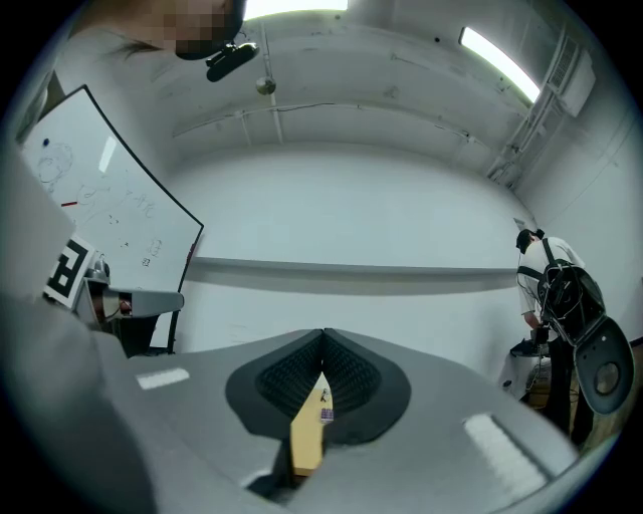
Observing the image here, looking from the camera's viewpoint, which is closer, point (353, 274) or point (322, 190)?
point (353, 274)

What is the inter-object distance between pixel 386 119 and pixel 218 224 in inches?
76.81

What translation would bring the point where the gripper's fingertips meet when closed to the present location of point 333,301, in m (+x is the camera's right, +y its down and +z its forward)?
(0.063, 0.250, 0.824)

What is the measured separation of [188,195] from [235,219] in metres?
0.824

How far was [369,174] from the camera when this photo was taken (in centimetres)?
127.2

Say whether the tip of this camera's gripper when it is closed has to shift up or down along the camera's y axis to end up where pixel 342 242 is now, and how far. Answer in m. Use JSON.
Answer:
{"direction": "up", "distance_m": 0.124}

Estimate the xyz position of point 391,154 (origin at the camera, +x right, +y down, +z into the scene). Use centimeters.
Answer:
(77.1, -114.7, 147.5)

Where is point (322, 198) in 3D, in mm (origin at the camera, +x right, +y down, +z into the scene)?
(-16, -423, 1114)

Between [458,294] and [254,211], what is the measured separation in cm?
169.1

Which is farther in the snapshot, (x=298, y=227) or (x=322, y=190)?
(x=322, y=190)

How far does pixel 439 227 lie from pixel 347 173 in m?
0.908

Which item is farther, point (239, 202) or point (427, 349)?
point (239, 202)

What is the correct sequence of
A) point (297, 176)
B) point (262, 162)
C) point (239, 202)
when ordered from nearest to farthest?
point (239, 202)
point (297, 176)
point (262, 162)

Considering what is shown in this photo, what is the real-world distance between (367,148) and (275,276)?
5.552 feet

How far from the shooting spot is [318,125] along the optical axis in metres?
1.412

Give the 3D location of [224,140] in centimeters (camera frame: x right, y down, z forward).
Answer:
(-129.7, -148.4, 148.6)

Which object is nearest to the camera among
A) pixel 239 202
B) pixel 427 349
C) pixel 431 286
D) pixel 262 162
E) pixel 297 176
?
pixel 427 349

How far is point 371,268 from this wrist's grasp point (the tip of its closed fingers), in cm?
86.1

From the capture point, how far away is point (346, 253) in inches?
35.43

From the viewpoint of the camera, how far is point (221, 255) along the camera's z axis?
0.886 meters

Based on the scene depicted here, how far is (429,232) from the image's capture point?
98.1cm

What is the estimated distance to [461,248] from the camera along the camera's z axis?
3.031ft

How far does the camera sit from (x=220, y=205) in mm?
1097

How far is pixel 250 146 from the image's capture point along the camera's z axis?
5.169 feet

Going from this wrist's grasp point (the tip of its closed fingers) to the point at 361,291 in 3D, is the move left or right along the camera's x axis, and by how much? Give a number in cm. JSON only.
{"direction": "right", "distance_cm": 24.9}

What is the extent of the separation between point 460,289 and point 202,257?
6.372 ft

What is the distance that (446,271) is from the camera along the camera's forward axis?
3.019 feet
